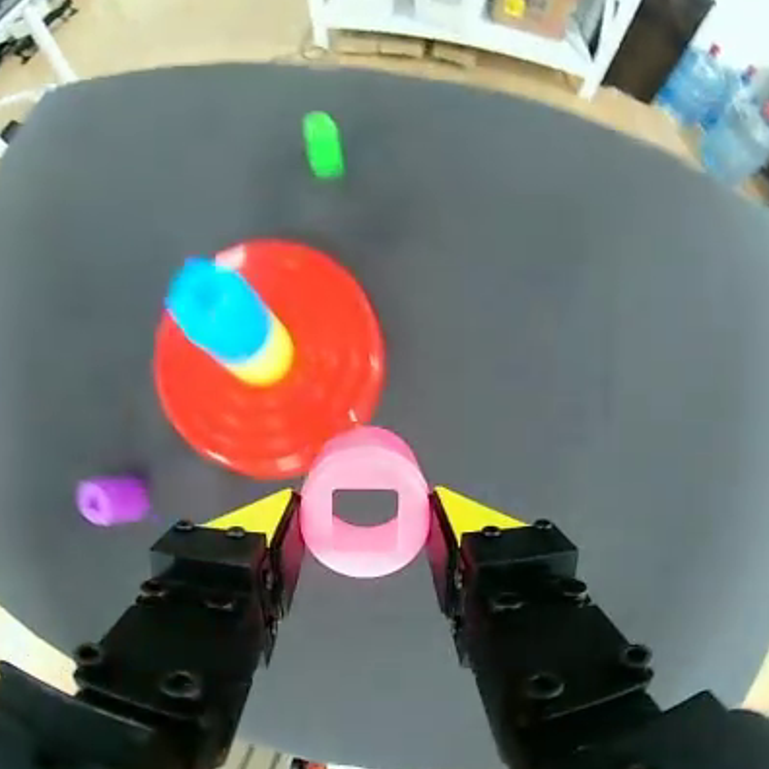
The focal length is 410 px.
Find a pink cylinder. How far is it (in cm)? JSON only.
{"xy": [366, 457], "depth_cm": 12.0}
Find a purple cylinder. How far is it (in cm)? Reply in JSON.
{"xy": [111, 500], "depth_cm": 22.7}
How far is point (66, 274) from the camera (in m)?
0.318
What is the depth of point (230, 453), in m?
0.262
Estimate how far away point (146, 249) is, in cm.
32.4
